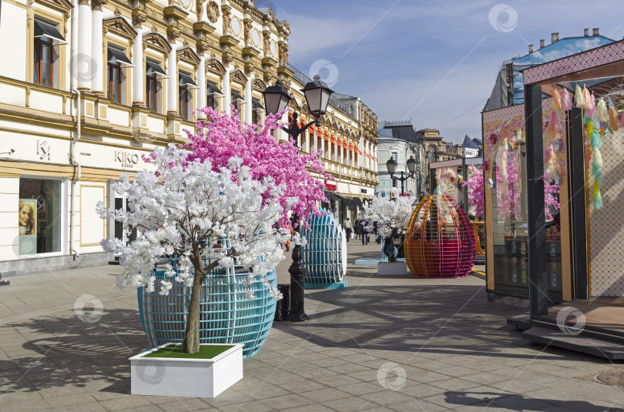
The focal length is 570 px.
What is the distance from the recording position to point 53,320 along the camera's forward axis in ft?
30.1

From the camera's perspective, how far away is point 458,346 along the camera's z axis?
278 inches

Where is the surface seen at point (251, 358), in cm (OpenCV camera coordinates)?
(-71, 178, 664)

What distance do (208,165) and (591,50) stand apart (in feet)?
15.3

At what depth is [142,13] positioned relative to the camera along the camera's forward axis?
21391 mm

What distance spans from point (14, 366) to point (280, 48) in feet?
99.1

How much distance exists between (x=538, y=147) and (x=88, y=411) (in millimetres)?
5956

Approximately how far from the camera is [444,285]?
44.8 feet

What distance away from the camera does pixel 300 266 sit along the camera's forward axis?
31.7 ft

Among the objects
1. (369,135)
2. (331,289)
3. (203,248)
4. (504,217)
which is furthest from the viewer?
(369,135)

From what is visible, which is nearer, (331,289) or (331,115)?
(331,289)

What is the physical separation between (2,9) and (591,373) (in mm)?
16748

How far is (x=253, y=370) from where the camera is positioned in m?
6.14

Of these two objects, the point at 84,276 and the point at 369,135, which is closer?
the point at 84,276

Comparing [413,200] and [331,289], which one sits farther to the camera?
[413,200]

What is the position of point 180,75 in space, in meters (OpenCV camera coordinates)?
(-5.69, -5.67, 24.56)

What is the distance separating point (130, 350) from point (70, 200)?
12.7 m

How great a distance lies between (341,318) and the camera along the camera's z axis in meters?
9.36

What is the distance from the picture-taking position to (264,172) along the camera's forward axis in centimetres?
926

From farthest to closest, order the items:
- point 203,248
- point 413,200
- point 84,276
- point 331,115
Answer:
point 331,115 > point 413,200 > point 84,276 > point 203,248

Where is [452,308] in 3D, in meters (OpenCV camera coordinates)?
(2.50, 1.82, 10.10)

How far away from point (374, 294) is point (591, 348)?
244 inches

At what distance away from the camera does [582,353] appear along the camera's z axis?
653 cm
